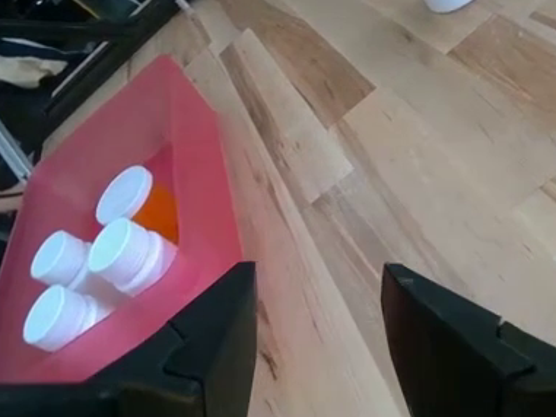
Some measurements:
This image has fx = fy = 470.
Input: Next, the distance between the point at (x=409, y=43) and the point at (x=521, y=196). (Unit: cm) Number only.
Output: 16
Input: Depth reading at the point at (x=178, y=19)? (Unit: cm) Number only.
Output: 66
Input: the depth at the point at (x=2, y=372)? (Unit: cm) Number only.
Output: 31
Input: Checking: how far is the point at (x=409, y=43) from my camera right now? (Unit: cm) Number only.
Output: 33
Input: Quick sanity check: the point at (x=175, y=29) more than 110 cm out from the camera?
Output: No.
